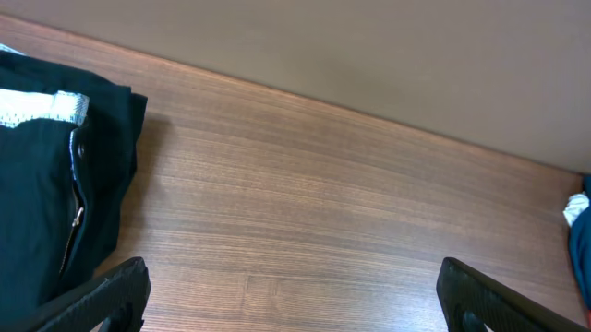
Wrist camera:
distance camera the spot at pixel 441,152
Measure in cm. 53.7 cm
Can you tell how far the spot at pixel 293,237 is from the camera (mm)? 398 mm
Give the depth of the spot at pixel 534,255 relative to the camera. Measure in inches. 20.1 in
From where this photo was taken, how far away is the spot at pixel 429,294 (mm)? 426 mm
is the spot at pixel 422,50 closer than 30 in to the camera yes
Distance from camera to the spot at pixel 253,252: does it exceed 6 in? yes
